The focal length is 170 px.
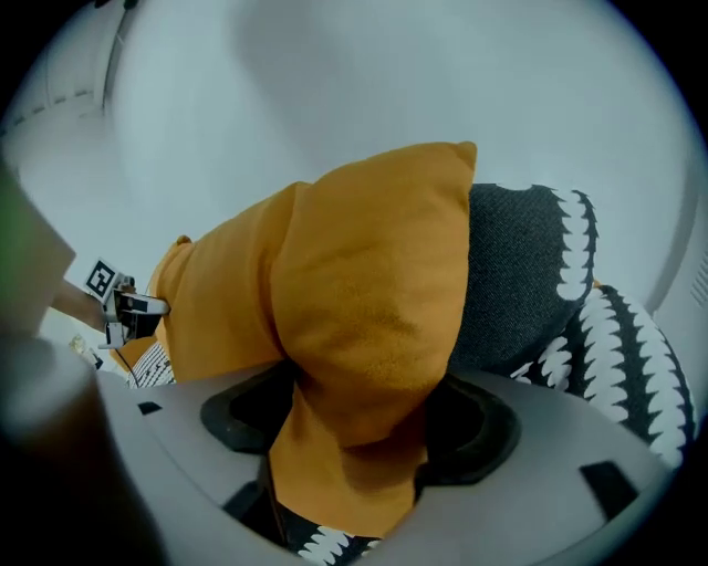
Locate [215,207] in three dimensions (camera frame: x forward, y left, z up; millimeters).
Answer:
(371, 389, 213)

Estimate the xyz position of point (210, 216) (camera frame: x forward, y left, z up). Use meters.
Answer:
(0.384, 0.415, 0.194)

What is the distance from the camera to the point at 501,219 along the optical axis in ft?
0.430

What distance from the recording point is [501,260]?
0.450 feet

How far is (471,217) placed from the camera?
145mm

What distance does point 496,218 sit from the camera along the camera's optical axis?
134mm

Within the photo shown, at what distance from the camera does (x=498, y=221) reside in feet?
0.437

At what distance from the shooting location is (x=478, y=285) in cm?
15.4

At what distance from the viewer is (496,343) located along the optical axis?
159 millimetres

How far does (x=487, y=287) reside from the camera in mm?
150

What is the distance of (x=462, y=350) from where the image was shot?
18.3 centimetres
